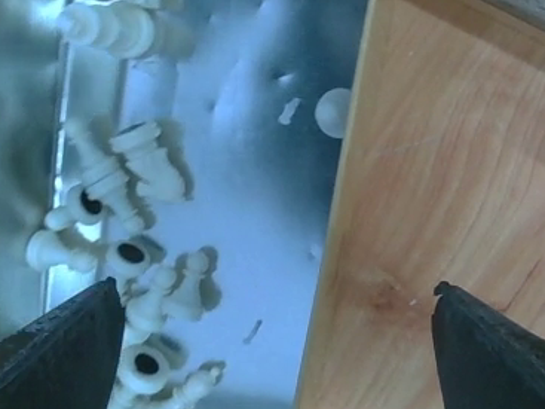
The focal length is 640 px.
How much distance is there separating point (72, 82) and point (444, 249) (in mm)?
144

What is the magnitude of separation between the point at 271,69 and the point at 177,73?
3.4 cm

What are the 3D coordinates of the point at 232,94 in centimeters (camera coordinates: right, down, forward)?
(-1.3, -3.7, 22.1)

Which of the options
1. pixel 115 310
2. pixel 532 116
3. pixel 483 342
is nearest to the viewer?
pixel 483 342

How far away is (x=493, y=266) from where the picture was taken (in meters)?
0.21

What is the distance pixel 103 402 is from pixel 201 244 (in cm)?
10.6

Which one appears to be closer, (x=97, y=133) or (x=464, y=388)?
(x=464, y=388)

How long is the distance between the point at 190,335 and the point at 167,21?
0.11 m

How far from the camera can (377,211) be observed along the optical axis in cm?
22.0

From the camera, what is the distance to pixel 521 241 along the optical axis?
0.21m

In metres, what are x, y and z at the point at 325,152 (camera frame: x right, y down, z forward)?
(0.018, -0.017, 0.215)

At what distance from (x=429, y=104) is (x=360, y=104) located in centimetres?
3.9

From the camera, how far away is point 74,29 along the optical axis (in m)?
0.21

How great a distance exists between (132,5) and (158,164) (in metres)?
0.05

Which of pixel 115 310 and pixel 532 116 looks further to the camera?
pixel 532 116

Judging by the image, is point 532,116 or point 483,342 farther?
point 532,116

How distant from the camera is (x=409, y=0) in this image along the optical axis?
0.21 m

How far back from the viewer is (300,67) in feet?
0.70

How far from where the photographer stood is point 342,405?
0.23 metres

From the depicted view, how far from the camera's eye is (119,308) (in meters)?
0.15

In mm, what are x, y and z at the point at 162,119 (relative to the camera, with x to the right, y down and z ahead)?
(-39, -30, 229)

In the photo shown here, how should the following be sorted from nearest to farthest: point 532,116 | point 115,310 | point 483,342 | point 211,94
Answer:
point 483,342
point 115,310
point 532,116
point 211,94

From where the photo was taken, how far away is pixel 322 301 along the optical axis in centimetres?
20.2
